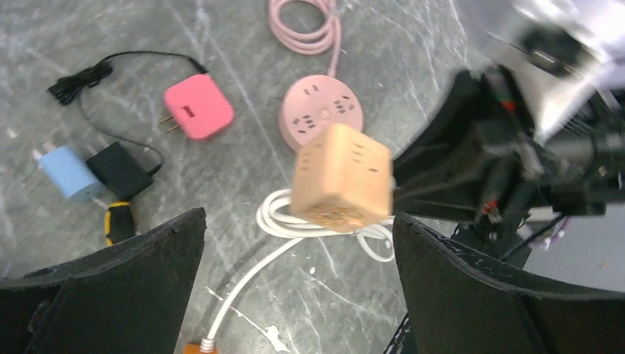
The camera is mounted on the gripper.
**If motion from the black-and-yellow screwdriver at pixel [120, 228]'s position to the tan cube socket at pixel [341, 195]'s position continued one more equal step, would it end up to the left or right of the tan cube socket at pixel [341, 195]?**
right

**Which half, top or bottom, does the black adapter at pixel [113, 166] occupy after the frame is given a three-quarter turn anticlockwise?**
top

**With the camera looking straight north, which compass direction, east or west, leads from the tan cube socket at pixel [341, 195] toward the black-and-yellow screwdriver at pixel [120, 228]?**
west

**With x increasing rightward, is the step dx from the black adapter at pixel [113, 166] to the image centre positive?**
yes

**Starting at the camera, which would the arm touch after the longer straight move, the tan cube socket at pixel [341, 195] or the black-and-yellow screwdriver at pixel [120, 228]?**
the black-and-yellow screwdriver

